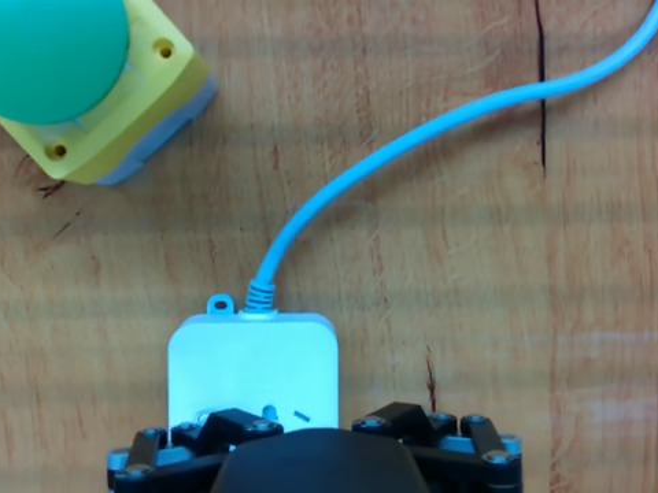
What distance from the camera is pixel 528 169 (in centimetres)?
29.8

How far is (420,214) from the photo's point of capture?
29.6cm

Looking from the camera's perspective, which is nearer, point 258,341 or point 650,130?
point 258,341

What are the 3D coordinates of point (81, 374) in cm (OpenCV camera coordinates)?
(-11.7, 6.0, 29.0)

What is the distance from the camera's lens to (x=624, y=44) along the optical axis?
29.7 cm

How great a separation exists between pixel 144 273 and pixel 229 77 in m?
0.100

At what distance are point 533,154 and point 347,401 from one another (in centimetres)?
14.9

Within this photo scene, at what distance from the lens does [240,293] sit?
293 millimetres

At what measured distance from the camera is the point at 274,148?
291mm

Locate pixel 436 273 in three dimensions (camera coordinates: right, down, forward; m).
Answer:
(0.052, 0.013, 0.298)

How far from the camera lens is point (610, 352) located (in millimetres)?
304

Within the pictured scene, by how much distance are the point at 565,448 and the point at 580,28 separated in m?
0.202

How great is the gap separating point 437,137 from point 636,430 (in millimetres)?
174

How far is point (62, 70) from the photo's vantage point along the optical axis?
20.1 cm

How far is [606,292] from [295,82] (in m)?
0.180

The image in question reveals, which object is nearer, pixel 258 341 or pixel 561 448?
pixel 258 341

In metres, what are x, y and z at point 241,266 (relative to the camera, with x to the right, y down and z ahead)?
(-0.041, 0.009, 0.292)

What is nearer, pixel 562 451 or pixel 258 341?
pixel 258 341

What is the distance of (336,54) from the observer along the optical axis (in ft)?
0.952

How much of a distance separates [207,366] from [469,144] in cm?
15.8

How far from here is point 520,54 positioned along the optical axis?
0.295 meters
